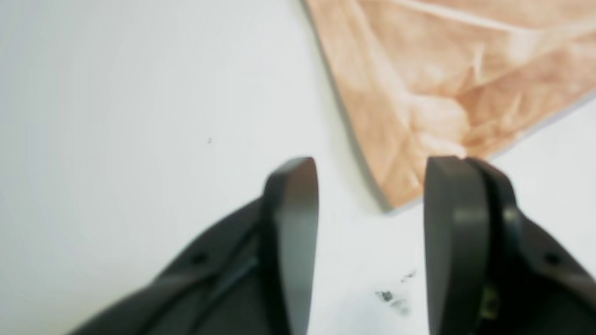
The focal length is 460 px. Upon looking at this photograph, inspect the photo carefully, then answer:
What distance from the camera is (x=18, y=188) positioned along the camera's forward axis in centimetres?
33.2

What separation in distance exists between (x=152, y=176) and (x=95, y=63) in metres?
0.10

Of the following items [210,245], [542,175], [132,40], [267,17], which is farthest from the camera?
[132,40]

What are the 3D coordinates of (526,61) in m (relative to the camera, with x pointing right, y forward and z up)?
(0.080, 0.155, 0.038)

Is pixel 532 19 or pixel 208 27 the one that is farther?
pixel 208 27

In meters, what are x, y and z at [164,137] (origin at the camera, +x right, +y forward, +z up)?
(-0.068, 0.263, 0.015)

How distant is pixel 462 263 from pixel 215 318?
1.76 inches

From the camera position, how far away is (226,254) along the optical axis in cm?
8.7

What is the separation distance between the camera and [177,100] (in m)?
0.26

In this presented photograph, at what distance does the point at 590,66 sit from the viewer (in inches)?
5.59

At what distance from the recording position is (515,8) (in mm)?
167

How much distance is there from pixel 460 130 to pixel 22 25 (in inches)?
13.41

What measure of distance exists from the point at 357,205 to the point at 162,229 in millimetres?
112

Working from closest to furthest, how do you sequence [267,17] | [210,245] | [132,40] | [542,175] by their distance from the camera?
[210,245]
[542,175]
[267,17]
[132,40]

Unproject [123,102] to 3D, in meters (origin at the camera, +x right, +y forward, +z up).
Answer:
(-0.098, 0.292, 0.036)

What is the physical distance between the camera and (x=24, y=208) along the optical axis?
0.32 metres

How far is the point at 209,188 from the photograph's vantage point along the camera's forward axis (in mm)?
235

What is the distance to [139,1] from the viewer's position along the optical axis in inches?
11.98

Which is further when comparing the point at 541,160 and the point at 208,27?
the point at 208,27

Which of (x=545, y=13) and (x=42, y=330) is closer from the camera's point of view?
(x=545, y=13)

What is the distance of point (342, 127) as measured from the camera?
19.8cm

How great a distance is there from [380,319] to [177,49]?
186 millimetres

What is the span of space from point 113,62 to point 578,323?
29.9cm
